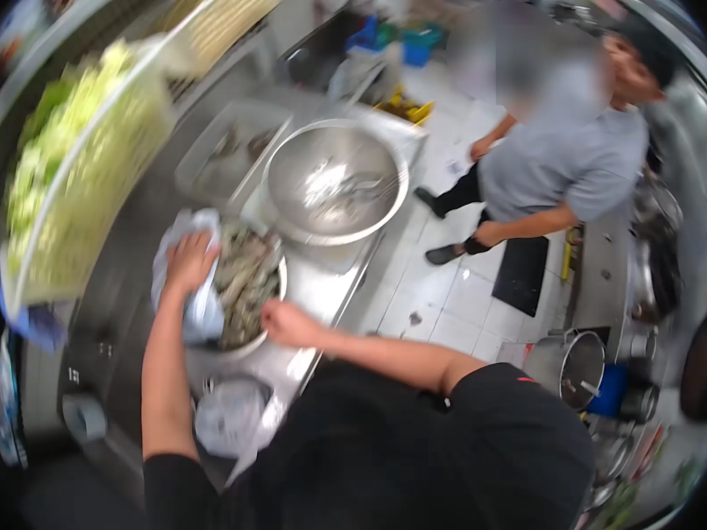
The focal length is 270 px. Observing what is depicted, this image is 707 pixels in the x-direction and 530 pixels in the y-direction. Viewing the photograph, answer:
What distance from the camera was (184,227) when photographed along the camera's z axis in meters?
0.523

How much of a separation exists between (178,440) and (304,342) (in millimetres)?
273

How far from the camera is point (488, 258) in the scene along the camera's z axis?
5.240ft

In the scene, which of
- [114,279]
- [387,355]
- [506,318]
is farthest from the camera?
[506,318]

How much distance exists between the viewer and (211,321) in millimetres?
484

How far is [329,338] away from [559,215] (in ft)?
2.222

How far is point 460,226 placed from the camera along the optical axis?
1623 mm

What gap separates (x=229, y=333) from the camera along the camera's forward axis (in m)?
0.522

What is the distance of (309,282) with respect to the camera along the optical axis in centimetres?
70.9

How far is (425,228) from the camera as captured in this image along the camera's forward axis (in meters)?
1.614

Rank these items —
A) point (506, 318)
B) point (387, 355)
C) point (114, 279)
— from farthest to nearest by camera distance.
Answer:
1. point (506, 318)
2. point (114, 279)
3. point (387, 355)

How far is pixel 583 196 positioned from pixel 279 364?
86.4 centimetres

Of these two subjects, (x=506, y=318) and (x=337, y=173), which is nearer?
(x=337, y=173)

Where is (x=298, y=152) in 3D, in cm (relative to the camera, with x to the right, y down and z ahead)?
(-13.9, -28.4, 63.4)

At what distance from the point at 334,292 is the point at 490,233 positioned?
1.870 ft

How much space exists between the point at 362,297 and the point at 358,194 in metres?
0.843

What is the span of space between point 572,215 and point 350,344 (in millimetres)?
646

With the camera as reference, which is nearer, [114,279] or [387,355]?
[387,355]

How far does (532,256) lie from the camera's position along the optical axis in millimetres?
1590

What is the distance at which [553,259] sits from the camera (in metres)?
1.585

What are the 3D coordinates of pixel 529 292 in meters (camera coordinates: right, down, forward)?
(1.206, 0.200, 1.579)

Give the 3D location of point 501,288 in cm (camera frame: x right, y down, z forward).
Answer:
(95.7, 15.7, 156.4)
